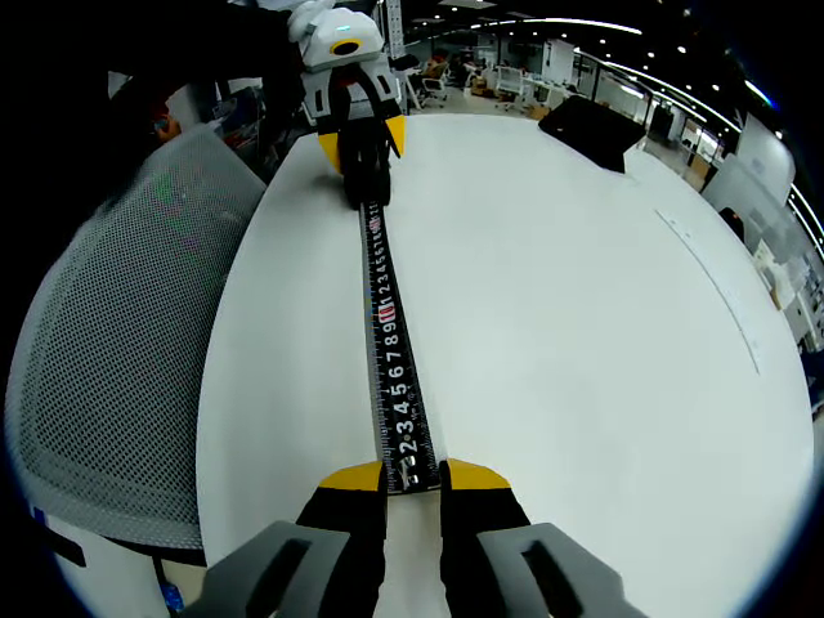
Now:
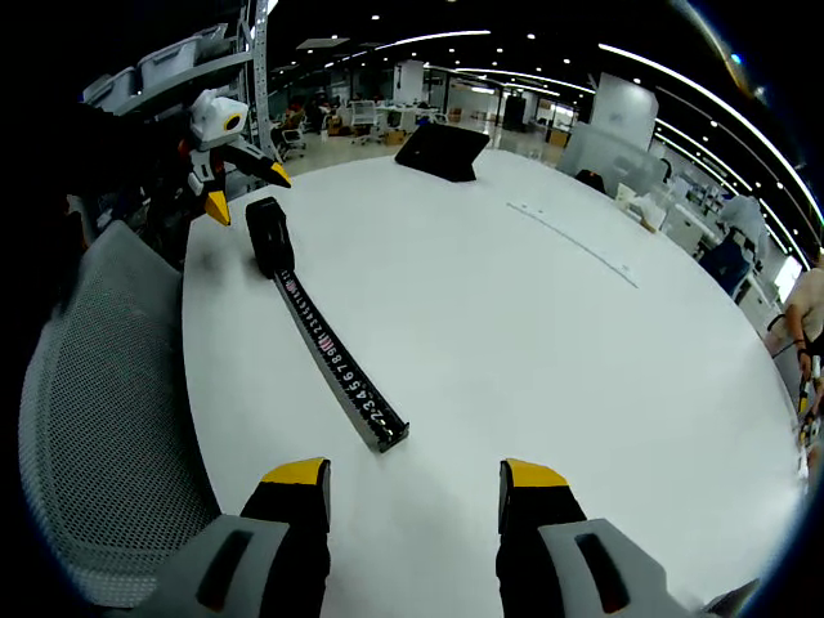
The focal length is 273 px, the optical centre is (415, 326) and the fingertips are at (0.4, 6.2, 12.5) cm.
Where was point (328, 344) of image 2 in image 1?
[389, 315]
